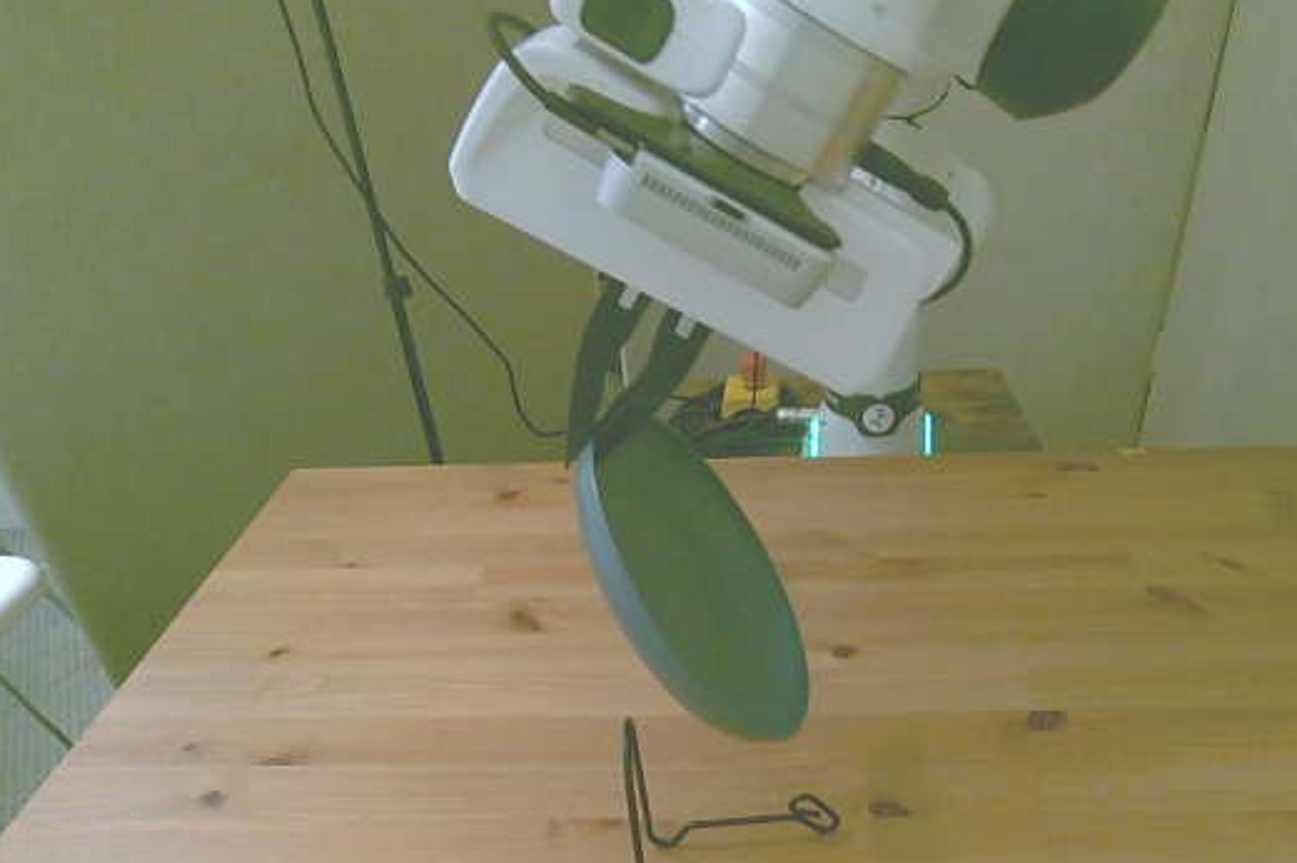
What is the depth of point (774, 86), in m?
0.346
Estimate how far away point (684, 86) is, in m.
0.352
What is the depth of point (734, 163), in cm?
37.2
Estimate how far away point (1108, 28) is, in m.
0.395
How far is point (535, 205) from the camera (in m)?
0.395
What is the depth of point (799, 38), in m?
0.337
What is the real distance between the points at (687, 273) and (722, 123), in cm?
6.9
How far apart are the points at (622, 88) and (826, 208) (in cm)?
9.2
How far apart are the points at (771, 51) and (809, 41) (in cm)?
1.3
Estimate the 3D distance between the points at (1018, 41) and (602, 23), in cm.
17.5
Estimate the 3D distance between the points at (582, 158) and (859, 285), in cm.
12.4
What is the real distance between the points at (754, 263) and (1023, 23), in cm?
14.5
